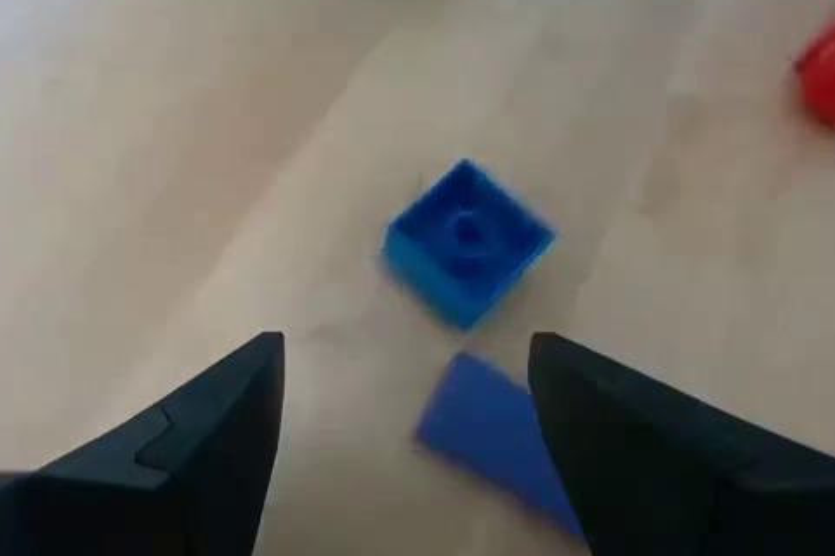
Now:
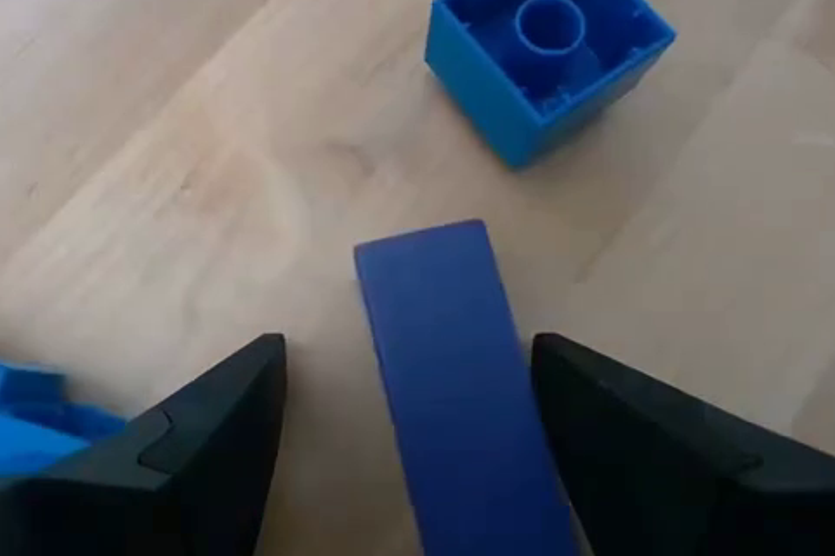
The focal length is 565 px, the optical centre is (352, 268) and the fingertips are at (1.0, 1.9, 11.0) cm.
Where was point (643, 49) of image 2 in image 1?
[538, 245]
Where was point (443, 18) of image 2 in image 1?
[395, 234]
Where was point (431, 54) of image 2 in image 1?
[391, 259]
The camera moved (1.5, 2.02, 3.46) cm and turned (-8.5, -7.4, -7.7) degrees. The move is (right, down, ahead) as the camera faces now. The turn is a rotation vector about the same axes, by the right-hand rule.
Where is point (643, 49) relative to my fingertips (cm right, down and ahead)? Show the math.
Match in image 1: (538, 245)
Lens distortion: small
Without the rotation = (538, 245) rotated by (8.5, 7.4, 7.7) degrees = (634, 189)
Disparity in y = 189 - 49 = 140 px
Pixels from centre = 189 - 268 = -79 px
Depth = (focal length · move down - pixels from centre · move ahead) / disparity = (565 · 2.02 - (-79) · 3.46) / 140 = (1141.3 - (-273.34)) / 140 = 1414.64 / 140 = 10.1 cm
Right of the camera = (x - centre x) · depth / focal length = (643 - 352) · 10.1 / 565 = 5.2 cm
Down from the camera = (y - centre y) · depth / focal length = (49 - 268) · 10.1 / 565 = -3.9 cm
From the fingertips = (right, down, depth) - fingertips = (5.2, -3.9, 10.1) - (1.0, 1.9, 11.0) = (4.2, -5.8, -0.9) cm
Between the fingers? no
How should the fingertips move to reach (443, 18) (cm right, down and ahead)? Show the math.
Match in image 1: (395, 234)
Lens distortion: small
Without the rotation = (395, 234) rotated by (8.5, 7.4, 7.7) degrees = (481, 159)
Disparity in y = 159 - 18 = 141 px
Pixels from centre = 159 - 268 = -109 px
Depth = (focal length · move down - pixels from centre · move ahead) / disparity = (565 · 2.02 - (-109) · 3.46) / 141 = (1141.3 - (-377.14)) / 141 = 1518.44 / 141 = 10.8 cm
Right of the camera = (x - centre x) · depth / focal length = (443 - 352) · 10.8 / 565 = 1.7 cm
Down from the camera = (y - centre y) · depth / focal length = (18 - 268) · 10.8 / 565 = -4.8 cm
From the fingertips = (right, down, depth) - fingertips = (1.7, -4.8, 10.8) - (1.0, 1.9, 11.0) = (0.7, -6.7, -0.2) cm
Between the fingers? no
